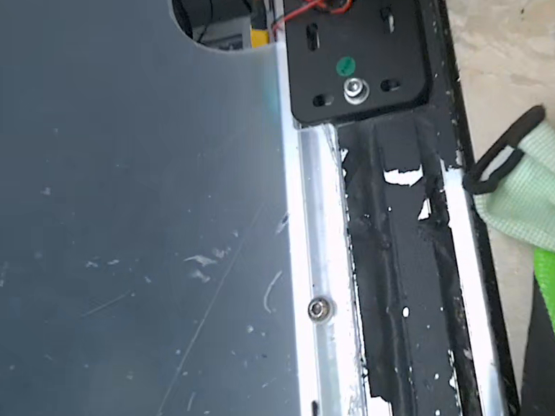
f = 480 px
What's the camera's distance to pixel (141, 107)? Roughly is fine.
30 centimeters
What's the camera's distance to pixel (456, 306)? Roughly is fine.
21 centimeters
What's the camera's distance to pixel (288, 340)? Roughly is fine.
23 centimeters
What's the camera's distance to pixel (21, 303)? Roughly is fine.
30 centimeters
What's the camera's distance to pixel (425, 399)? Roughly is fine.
20 centimeters
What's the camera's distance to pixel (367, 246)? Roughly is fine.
23 centimeters
